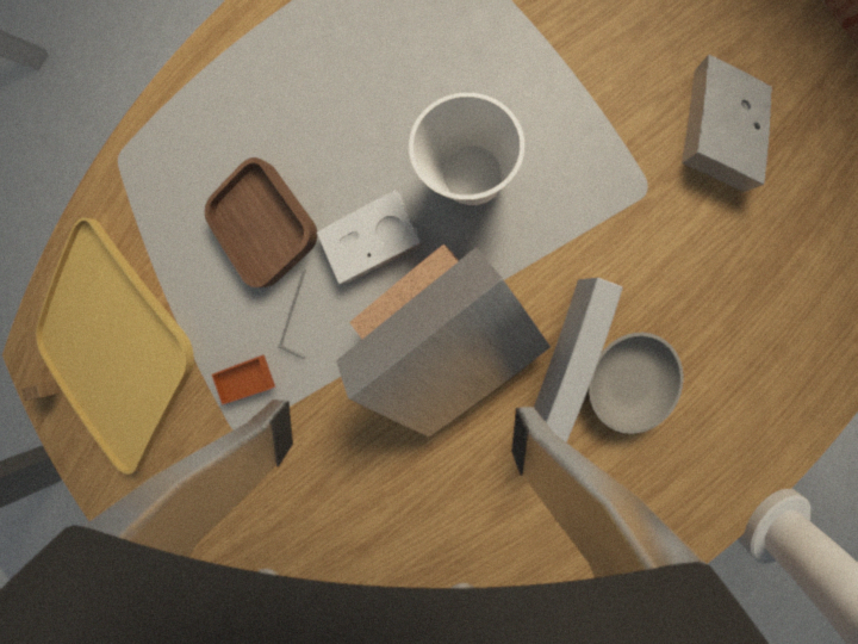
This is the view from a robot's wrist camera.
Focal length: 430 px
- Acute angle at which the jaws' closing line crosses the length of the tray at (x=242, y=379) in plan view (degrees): 21
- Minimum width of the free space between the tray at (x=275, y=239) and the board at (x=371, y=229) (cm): 0.6
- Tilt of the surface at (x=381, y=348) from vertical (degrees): 50
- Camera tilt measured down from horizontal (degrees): 80
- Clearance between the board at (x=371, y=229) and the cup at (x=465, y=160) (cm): 3.5
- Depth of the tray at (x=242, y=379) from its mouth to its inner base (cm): 0.8
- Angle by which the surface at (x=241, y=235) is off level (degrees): 0
